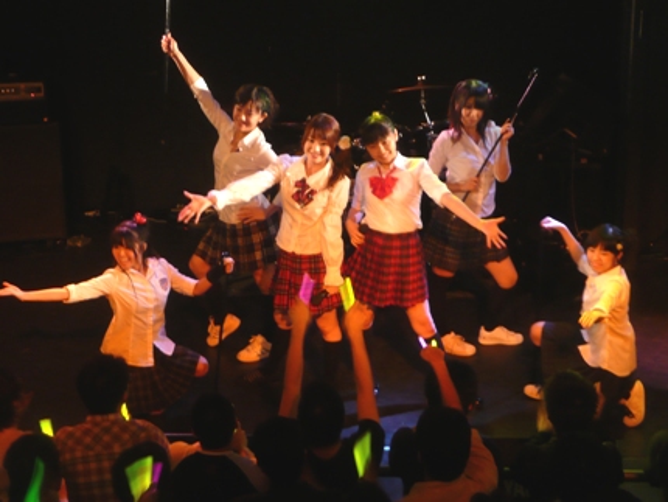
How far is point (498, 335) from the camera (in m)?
10.161
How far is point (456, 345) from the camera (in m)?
10.008
